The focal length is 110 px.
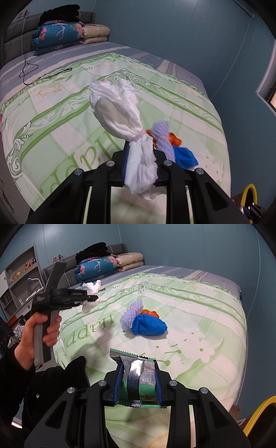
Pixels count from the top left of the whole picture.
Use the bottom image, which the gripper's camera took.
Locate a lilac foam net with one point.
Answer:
[132,314]

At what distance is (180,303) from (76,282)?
1.84 metres

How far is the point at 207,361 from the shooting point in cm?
19.8

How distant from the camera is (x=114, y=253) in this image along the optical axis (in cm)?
172.1

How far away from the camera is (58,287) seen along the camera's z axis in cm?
130.0

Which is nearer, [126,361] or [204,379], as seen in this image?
[126,361]

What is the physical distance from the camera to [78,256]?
3.522ft

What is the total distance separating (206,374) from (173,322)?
0.20 meters

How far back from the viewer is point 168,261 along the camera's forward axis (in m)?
1.45

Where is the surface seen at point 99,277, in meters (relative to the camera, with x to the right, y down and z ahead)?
(-0.574, -0.882, 1.346)

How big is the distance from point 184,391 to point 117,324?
340 mm

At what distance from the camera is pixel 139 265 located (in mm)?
1703

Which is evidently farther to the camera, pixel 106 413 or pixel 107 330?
pixel 107 330

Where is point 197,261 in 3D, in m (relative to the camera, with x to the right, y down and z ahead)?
(0.888, -1.110, 1.108)

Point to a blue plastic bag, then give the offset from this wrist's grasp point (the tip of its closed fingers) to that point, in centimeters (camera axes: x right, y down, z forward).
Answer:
[149, 327], offset (2.9, -5.9, 15.0)

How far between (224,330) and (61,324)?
736 millimetres

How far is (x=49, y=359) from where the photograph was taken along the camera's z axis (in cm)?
15.5

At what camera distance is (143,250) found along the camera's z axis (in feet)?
5.26
